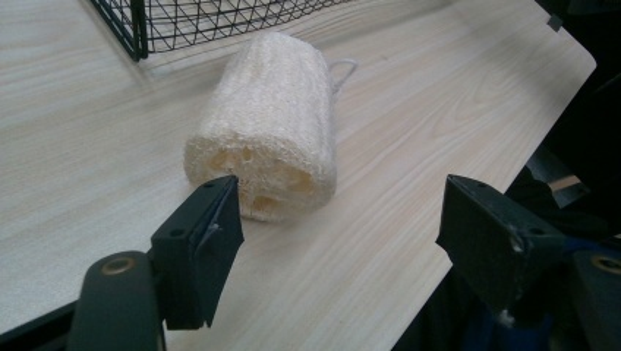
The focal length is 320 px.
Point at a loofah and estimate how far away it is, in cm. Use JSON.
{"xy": [267, 127], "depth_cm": 12.5}
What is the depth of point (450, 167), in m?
0.247
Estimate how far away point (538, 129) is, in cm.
32.3
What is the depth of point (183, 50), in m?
0.203
